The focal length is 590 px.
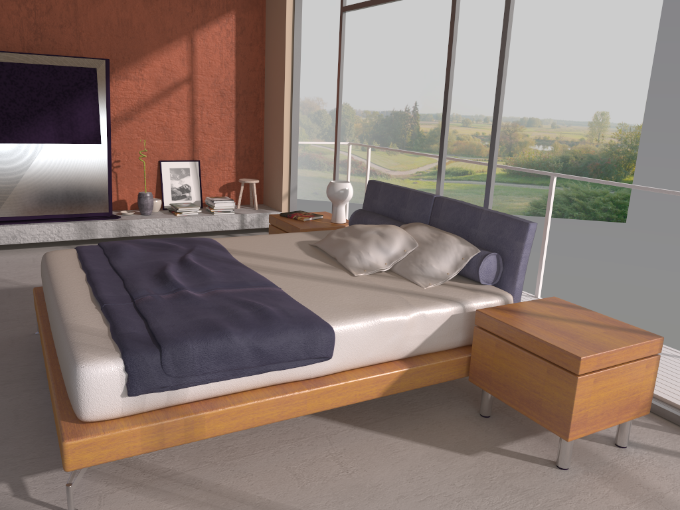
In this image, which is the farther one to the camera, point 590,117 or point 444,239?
point 590,117

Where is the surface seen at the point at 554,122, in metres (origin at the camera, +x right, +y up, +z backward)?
(8.00, 4.93, -21.93)

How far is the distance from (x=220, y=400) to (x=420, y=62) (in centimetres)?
2163

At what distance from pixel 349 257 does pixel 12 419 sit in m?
1.93

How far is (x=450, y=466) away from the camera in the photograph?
2.59 m

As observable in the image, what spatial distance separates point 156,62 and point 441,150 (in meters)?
3.61

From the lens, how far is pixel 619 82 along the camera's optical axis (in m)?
21.2

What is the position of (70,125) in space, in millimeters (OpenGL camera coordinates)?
(-2624, 1256, -5725)

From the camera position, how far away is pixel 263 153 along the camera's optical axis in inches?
285

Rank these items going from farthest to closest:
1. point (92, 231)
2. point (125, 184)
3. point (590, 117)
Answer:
point (590, 117), point (125, 184), point (92, 231)

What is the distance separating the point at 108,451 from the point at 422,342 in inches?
58.9

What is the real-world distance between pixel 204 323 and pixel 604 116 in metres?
22.3

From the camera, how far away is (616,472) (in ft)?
8.53

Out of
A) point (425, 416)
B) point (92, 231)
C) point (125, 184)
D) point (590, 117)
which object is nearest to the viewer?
point (425, 416)

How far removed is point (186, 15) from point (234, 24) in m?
0.55

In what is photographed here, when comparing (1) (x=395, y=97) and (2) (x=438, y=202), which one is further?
(1) (x=395, y=97)

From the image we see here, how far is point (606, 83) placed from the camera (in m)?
21.3

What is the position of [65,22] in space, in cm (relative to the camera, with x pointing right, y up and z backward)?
(-274, 232, -588)

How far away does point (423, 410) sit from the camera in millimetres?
3055

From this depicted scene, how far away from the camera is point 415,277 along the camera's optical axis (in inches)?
131

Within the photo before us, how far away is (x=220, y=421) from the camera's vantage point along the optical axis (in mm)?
2392

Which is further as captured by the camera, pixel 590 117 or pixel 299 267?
pixel 590 117

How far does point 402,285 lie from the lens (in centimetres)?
323
